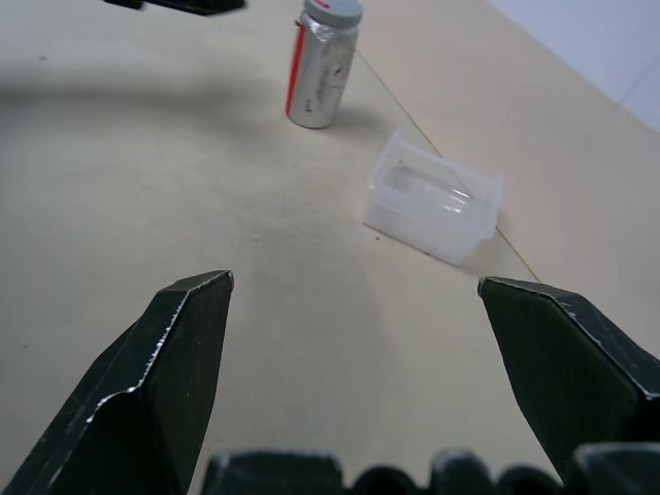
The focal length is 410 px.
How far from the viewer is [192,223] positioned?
0.288 metres

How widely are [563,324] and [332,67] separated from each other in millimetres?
324

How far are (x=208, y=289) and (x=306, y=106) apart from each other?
1.050 ft

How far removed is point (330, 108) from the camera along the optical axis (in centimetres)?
37.7

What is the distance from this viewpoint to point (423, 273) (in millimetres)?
302

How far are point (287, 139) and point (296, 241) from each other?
0.395 ft

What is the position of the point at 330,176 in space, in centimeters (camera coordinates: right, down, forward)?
(0.5, -5.9, 35.2)

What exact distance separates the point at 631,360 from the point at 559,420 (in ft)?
0.060

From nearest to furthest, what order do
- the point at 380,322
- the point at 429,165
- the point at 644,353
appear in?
the point at 644,353
the point at 380,322
the point at 429,165

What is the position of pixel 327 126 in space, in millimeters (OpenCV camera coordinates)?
(2, -116, 395)

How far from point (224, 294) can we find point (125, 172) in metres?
0.251

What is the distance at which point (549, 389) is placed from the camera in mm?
75

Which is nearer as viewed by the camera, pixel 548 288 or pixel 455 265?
pixel 548 288

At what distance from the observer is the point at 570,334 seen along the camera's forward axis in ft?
0.226

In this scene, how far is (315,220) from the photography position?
1.037 ft

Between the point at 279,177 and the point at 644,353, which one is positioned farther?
the point at 279,177

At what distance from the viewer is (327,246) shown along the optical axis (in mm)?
302

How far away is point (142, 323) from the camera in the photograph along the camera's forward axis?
68mm

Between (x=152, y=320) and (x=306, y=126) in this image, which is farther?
(x=306, y=126)

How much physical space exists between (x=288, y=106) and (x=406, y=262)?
0.191m

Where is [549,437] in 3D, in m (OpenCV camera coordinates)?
(0.042, 0.036, 0.075)

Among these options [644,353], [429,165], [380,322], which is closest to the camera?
[644,353]

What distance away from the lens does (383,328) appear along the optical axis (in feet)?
0.860
